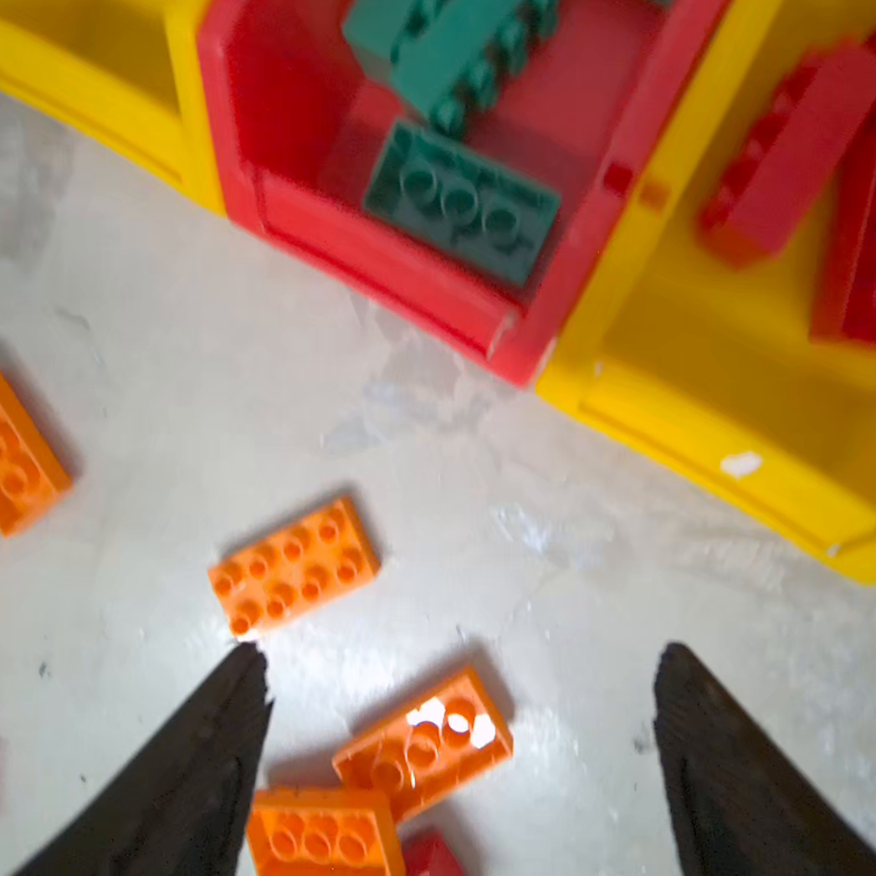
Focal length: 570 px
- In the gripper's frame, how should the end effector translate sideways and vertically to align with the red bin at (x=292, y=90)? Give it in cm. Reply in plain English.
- The sideways and vertical offset from the gripper's axis to the red bin at (x=292, y=90) is 5.2 cm left and 8.0 cm up.
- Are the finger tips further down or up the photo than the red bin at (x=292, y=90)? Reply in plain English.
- In the photo, the finger tips appear further down.
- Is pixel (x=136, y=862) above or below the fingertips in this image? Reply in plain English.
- Pixel (x=136, y=862) appears below the fingertips in the image.
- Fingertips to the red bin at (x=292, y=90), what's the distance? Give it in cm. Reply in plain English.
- The distance from the fingertips to the red bin at (x=292, y=90) is 17.0 cm.
